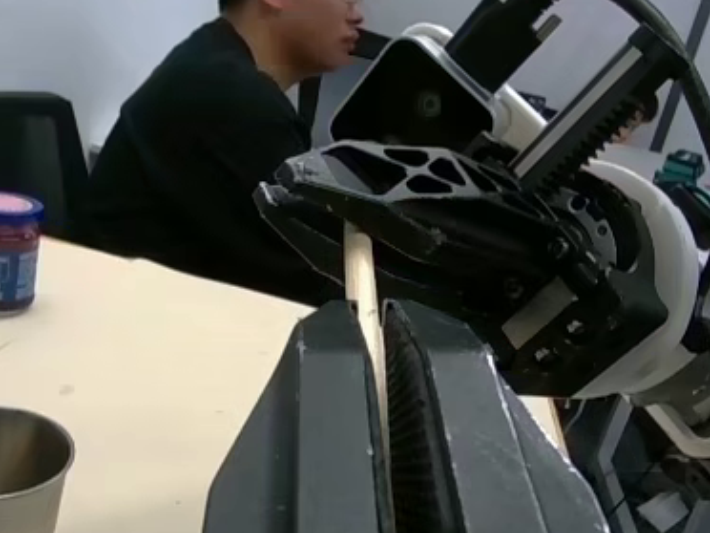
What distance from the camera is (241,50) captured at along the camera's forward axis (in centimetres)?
99.8

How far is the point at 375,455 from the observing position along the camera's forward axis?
0.066 metres

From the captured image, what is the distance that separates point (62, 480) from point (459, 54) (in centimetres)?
21.5

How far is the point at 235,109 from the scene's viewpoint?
94.9cm

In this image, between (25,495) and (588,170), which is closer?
(588,170)

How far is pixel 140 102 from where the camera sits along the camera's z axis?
38.59 inches

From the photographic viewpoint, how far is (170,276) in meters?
0.764

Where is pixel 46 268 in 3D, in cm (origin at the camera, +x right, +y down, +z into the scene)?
(-29.0, 0.2, 69.5)

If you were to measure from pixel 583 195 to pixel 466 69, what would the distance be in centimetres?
5.1

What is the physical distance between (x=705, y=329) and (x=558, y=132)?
0.083 m

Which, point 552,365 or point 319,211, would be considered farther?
point 552,365

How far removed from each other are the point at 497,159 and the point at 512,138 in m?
0.011

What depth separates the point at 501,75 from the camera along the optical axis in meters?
0.223

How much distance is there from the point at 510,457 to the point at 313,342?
25mm

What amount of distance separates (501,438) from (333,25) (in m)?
1.026

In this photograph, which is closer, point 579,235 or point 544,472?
point 544,472

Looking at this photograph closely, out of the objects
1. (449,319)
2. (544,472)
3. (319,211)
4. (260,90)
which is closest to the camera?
(544,472)

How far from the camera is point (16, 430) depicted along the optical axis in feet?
1.019

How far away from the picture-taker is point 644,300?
0.651 feet

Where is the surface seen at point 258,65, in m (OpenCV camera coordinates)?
(-0.134, -0.278, 1.046)

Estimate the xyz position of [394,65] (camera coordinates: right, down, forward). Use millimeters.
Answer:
(12, -60, 226)

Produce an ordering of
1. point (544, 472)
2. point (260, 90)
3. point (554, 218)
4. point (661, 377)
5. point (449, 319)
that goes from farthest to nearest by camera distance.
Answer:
point (260, 90) > point (661, 377) > point (554, 218) > point (449, 319) > point (544, 472)

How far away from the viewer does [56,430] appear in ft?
1.002
